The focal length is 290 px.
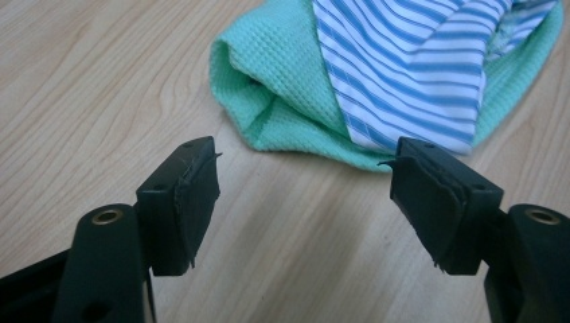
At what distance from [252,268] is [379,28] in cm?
12.9

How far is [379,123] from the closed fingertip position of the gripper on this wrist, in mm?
33

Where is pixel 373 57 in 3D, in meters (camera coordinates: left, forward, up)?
(-0.042, 0.140, 0.050)

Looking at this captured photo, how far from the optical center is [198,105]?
14.9cm

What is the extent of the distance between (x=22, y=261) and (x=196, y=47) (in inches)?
5.09

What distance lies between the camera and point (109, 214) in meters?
0.070

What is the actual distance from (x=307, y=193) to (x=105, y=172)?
0.095m

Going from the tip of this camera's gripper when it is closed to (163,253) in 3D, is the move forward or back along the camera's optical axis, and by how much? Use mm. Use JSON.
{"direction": "back", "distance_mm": 39}

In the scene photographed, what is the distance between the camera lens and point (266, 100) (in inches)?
5.50

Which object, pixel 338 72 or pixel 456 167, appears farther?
pixel 338 72

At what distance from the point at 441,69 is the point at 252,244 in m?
0.120

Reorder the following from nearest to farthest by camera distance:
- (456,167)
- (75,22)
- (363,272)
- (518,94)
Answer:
1. (456,167)
2. (363,272)
3. (518,94)
4. (75,22)

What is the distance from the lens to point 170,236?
7.1cm

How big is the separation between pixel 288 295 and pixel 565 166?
138 millimetres

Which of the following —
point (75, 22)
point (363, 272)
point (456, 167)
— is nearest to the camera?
point (456, 167)

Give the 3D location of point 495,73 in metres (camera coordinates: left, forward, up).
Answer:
(-0.106, 0.146, 0.045)

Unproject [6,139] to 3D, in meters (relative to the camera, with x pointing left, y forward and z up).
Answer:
(0.139, 0.145, 0.011)

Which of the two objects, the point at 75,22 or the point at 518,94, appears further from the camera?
the point at 75,22

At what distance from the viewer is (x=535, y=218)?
0.063 m

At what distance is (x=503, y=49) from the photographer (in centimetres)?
14.7

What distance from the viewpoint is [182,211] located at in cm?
7.1

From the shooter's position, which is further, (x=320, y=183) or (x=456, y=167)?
(x=320, y=183)

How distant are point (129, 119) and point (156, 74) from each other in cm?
2.9

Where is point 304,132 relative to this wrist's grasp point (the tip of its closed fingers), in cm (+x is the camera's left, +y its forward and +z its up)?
(0.1, 2.1, 1.5)

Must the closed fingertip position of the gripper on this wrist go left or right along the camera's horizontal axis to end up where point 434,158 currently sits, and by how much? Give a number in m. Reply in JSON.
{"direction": "right", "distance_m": 0.032}

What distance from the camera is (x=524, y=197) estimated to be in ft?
0.422

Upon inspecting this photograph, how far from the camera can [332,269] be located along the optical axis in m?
0.119
